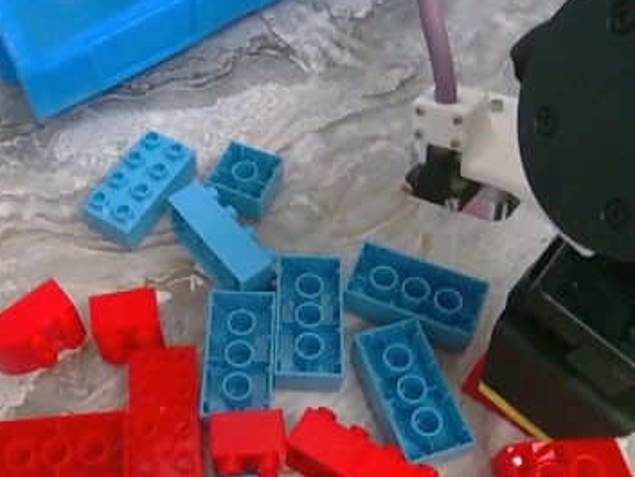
Query: Can you tell me whether the spot at pixel (9,323) or the spot at pixel (634,170) is closer to the camera?
Result: The spot at pixel (634,170)
Query: how far away is the spot at pixel (241,242) from the camera in this shot
Round it.
Result: About 0.34 metres
Query: depth of the spot at pixel (58,105)
Round it.
Result: About 0.40 metres
Query: distance camera the spot at pixel (619,148)
Round it.
Result: About 0.15 metres
Query: how far away is the spot at pixel (488,101) from the camera in this shot
Round it.
Result: About 0.27 metres
